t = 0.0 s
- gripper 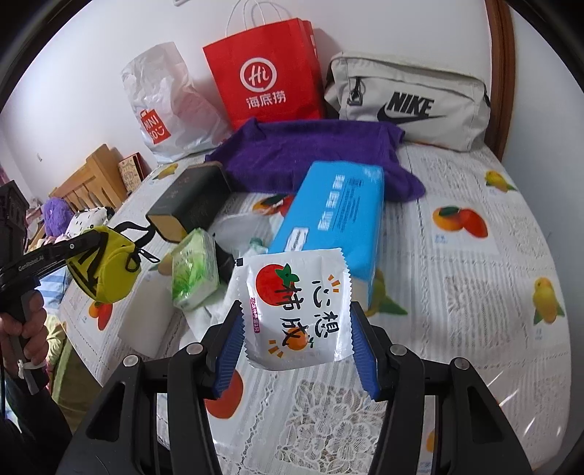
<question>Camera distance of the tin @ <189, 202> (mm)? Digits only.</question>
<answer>267</answer>
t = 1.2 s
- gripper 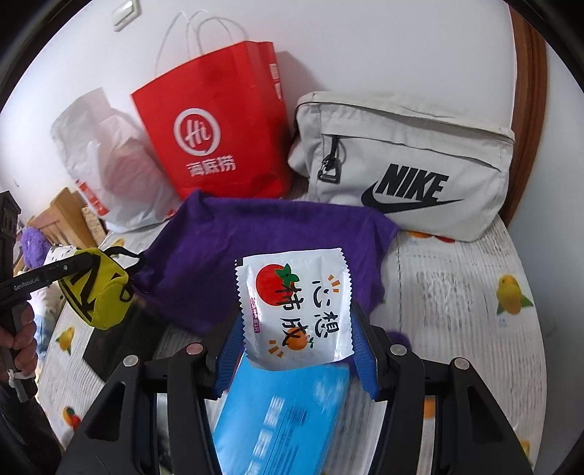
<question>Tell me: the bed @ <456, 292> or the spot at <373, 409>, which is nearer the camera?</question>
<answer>spot at <373, 409></answer>
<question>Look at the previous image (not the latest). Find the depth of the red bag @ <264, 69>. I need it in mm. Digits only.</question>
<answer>365</answer>
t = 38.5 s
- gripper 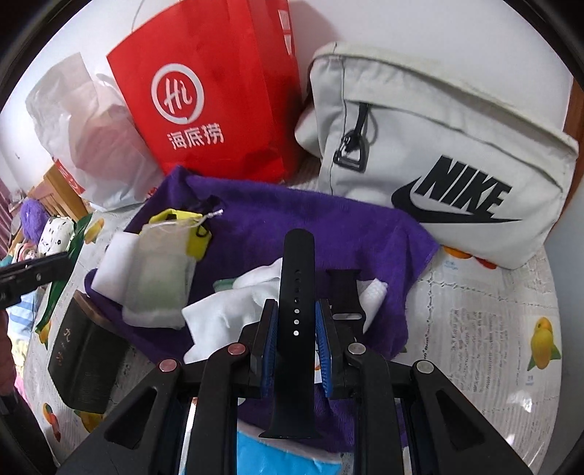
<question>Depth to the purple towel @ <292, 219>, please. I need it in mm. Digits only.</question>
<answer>246</answer>
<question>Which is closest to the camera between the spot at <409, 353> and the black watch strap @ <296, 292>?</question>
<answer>black watch strap @ <296, 292></answer>
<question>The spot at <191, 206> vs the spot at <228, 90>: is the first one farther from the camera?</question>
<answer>yes</answer>
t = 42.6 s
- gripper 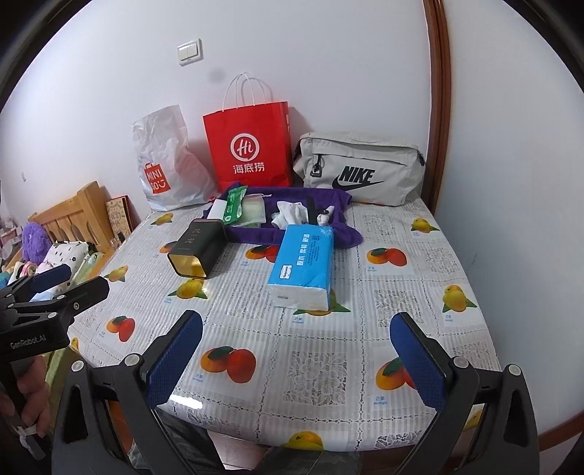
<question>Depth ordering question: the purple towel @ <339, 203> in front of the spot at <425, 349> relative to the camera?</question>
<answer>no</answer>
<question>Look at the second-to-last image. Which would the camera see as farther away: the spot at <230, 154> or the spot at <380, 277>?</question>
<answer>spot at <230, 154></answer>
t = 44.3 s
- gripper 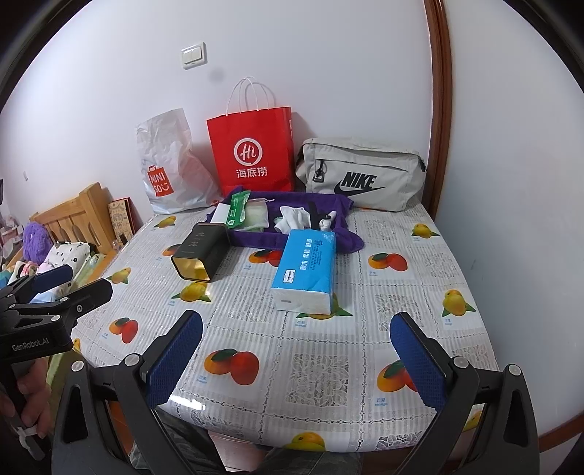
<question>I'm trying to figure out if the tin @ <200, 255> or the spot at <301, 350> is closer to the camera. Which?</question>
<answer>spot at <301, 350></answer>
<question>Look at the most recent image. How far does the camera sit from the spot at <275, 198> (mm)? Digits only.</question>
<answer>641</answer>
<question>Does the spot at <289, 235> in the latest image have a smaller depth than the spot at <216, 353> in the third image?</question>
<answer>no</answer>
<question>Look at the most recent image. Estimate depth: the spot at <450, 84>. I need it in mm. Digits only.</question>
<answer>436</answer>
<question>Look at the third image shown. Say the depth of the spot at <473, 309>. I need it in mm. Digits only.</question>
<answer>165</answer>
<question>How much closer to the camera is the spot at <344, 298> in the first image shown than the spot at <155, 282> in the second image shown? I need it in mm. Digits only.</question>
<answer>183</answer>
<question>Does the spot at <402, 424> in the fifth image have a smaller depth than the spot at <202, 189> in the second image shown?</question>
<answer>yes</answer>
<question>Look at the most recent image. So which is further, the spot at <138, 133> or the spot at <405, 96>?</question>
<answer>spot at <405, 96></answer>
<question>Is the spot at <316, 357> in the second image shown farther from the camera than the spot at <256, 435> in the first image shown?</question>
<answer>no</answer>
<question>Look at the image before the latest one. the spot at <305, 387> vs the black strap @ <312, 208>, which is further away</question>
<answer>black strap @ <312, 208></answer>
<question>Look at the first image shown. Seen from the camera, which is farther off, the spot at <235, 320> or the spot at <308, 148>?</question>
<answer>spot at <308, 148></answer>
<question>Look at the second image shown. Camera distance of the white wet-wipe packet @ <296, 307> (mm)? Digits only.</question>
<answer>108</answer>
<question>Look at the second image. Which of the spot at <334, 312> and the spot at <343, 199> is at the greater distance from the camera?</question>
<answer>spot at <343, 199></answer>
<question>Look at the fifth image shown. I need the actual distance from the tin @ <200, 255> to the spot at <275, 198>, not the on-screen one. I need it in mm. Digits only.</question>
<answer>320</answer>
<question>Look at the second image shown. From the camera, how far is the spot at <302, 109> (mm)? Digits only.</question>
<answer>269</answer>
